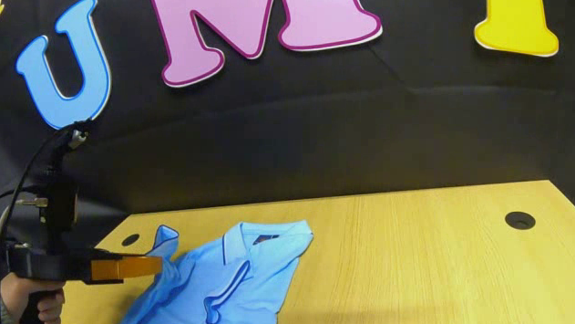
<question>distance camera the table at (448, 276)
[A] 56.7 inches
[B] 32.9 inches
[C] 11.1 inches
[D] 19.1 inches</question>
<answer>C</answer>
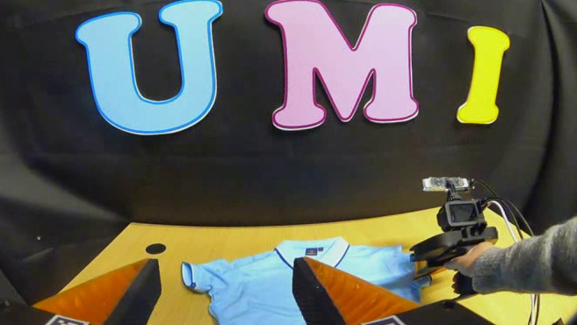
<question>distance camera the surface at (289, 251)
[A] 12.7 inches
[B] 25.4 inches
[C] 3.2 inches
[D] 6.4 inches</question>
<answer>B</answer>
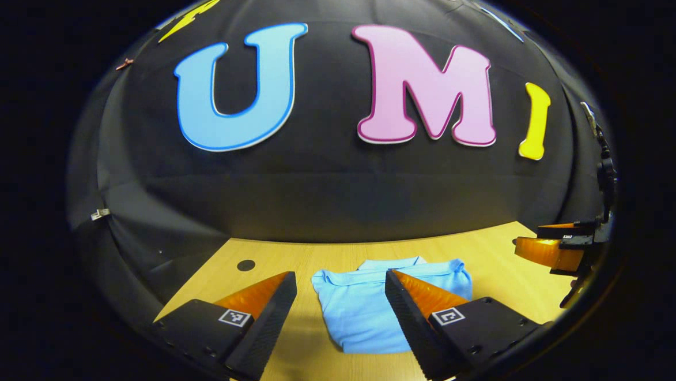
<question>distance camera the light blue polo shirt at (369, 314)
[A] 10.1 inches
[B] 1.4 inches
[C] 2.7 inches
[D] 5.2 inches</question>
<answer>A</answer>
